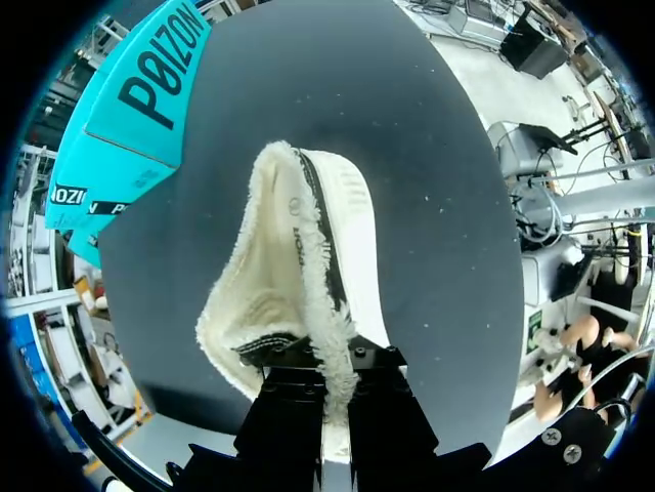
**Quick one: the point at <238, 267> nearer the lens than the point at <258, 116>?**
Yes

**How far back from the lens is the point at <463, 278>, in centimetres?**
Roughly 18.4 cm

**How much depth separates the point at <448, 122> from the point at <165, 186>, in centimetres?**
Roughly 2.8 cm

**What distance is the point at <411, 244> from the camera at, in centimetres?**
Roughly 18.8 cm

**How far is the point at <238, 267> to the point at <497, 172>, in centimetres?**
Roughly 26.2 cm

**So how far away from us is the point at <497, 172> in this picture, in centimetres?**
Roughly 17.7 cm

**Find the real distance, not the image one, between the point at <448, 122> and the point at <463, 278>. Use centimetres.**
Roughly 16.6 cm

